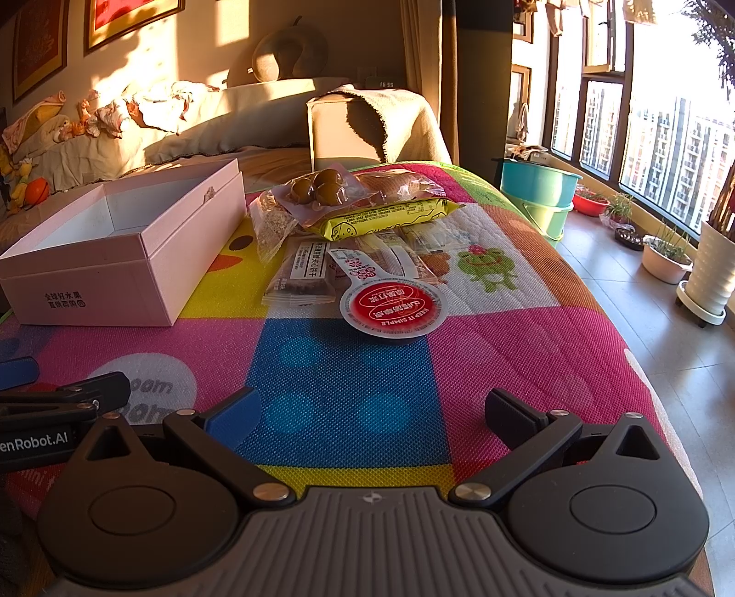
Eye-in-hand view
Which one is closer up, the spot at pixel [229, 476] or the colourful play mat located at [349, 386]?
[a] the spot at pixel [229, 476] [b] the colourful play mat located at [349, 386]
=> a
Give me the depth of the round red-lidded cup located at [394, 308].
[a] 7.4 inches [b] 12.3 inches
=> a
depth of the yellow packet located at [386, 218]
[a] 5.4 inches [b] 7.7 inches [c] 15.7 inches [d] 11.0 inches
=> d
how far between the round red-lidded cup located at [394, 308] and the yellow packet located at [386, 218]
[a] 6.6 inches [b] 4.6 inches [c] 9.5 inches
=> b
